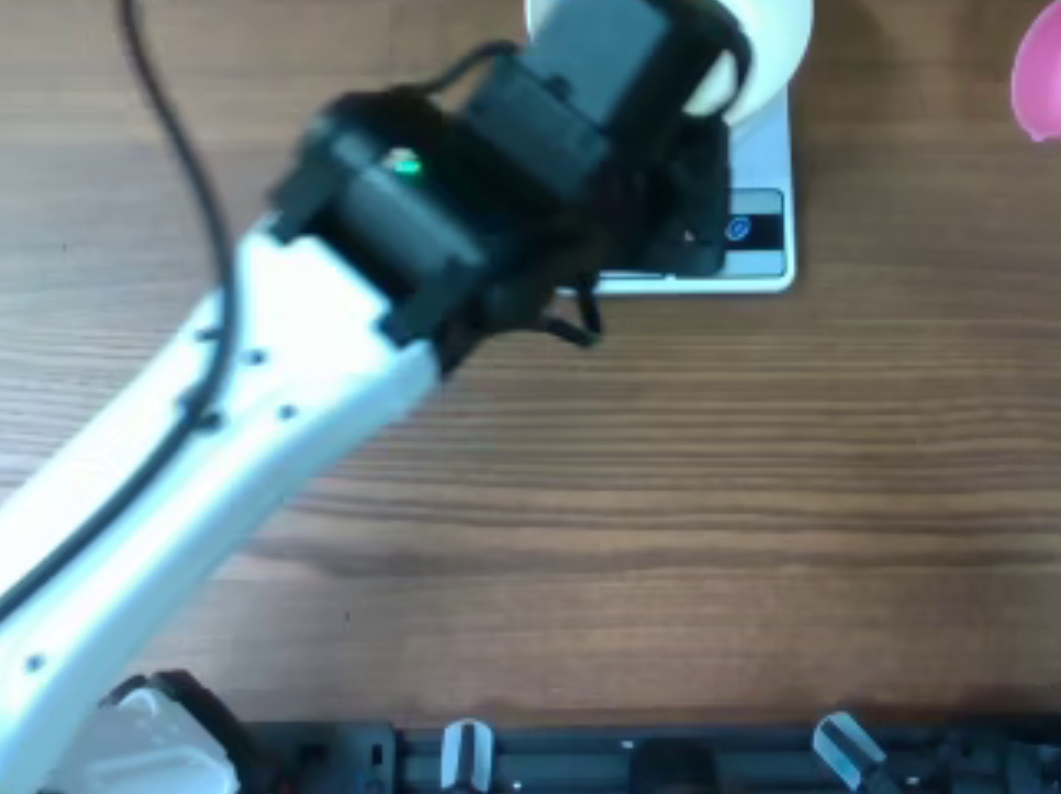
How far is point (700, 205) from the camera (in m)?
0.61
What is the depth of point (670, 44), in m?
0.49
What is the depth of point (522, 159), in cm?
49.8
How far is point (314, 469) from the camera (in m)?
0.45
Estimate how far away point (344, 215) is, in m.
0.45
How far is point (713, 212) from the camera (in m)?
0.60
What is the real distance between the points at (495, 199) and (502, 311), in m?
0.04
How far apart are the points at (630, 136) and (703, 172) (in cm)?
9.9
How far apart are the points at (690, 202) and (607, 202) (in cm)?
7.1
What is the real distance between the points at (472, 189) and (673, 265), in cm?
17.7
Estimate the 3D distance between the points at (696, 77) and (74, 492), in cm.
23.7
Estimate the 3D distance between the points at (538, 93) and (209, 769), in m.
0.35
